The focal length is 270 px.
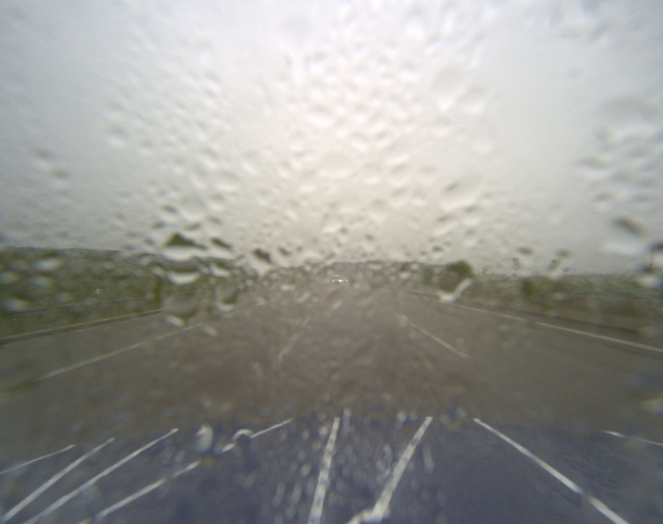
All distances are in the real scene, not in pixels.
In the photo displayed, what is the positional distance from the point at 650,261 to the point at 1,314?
48874mm

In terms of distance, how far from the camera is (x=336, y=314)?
483 inches

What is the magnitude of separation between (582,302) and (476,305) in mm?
5707

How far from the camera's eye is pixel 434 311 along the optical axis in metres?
12.4

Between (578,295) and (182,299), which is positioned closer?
(578,295)

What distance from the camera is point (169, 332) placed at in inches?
365

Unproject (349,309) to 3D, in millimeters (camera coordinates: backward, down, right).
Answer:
(-13841, 2479, 917)

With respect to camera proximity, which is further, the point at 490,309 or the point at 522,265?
the point at 522,265

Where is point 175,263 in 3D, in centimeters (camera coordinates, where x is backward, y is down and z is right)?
(-3287, 27, -1860)

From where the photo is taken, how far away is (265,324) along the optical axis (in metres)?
10.3

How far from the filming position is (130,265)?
2645cm

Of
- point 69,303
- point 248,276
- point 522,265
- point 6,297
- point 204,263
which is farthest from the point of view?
point 248,276

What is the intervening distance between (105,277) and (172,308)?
257 inches

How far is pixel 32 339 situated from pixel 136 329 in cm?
265

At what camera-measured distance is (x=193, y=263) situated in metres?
37.6

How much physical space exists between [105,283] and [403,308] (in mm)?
19562

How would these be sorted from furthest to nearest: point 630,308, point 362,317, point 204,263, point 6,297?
point 204,263 → point 6,297 → point 362,317 → point 630,308

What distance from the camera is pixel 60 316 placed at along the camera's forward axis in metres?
12.3

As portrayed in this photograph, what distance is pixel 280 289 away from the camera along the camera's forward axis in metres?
42.4

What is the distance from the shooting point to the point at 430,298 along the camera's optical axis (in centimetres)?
1917

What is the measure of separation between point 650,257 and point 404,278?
81.2ft

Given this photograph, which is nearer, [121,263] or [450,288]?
[450,288]

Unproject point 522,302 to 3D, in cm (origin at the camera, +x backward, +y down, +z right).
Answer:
(-1056, 164, 765)
